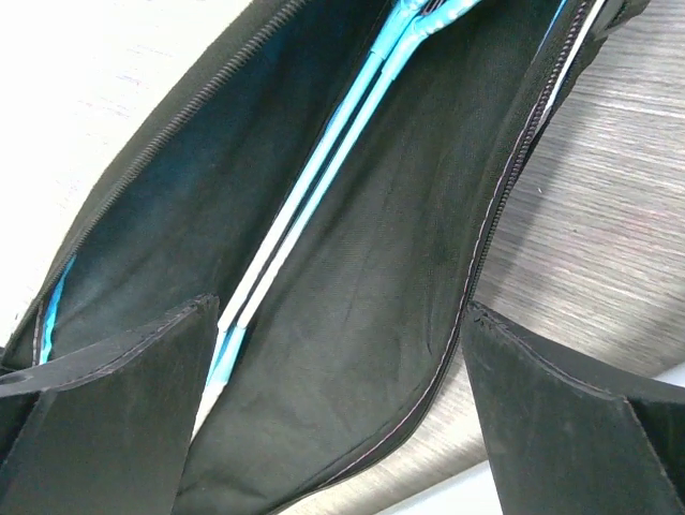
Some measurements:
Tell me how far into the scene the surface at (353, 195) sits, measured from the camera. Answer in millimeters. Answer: 297 millimeters
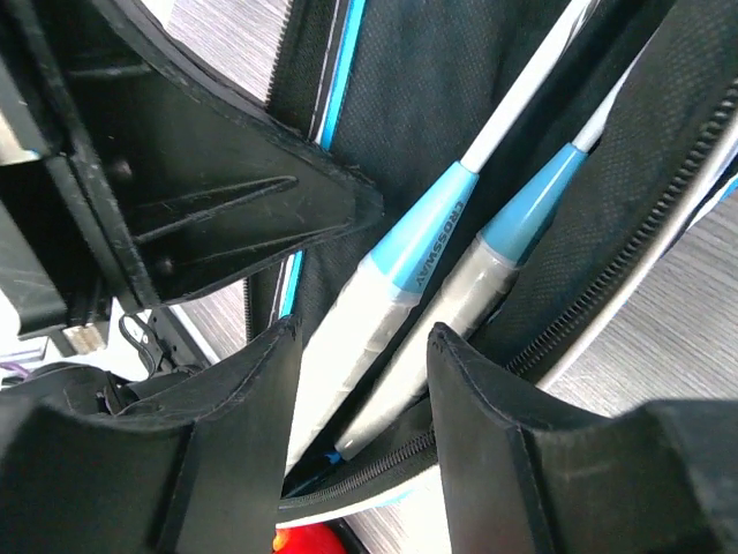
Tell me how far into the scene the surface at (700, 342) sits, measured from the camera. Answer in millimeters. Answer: 189 millimeters
